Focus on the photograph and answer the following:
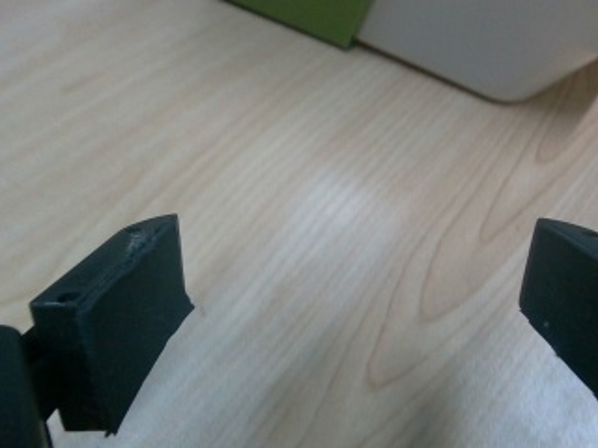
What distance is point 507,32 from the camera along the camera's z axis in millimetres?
161

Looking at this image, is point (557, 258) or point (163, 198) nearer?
point (557, 258)

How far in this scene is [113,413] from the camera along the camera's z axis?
2.80 inches

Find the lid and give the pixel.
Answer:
(313,15)

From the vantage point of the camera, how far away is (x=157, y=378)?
13.4 cm

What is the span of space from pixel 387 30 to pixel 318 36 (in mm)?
45

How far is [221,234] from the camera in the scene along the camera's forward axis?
163mm

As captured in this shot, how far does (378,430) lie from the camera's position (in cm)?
11.7

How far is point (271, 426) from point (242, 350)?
0.026 m

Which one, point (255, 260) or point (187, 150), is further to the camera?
point (187, 150)

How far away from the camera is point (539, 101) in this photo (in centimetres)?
18.6

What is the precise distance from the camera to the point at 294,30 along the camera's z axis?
0.241 metres

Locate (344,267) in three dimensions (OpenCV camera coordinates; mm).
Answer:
(17, 16, 148)

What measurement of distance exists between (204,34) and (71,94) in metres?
0.084

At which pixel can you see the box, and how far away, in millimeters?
[499, 43], 166 millimeters

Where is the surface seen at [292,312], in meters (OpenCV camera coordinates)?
(-0.002, 0.031, 0.141)

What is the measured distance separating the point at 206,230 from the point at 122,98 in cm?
10.7

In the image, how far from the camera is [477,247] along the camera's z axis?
14.7cm
